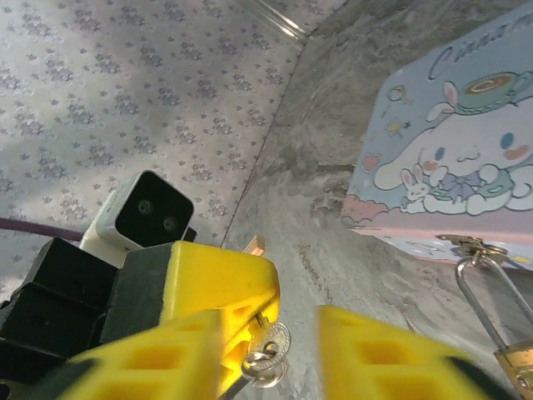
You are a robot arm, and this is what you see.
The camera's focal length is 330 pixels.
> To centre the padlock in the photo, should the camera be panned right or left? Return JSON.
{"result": "right"}
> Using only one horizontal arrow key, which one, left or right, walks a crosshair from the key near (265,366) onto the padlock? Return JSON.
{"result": "right"}
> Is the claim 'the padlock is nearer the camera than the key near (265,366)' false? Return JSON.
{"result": "yes"}
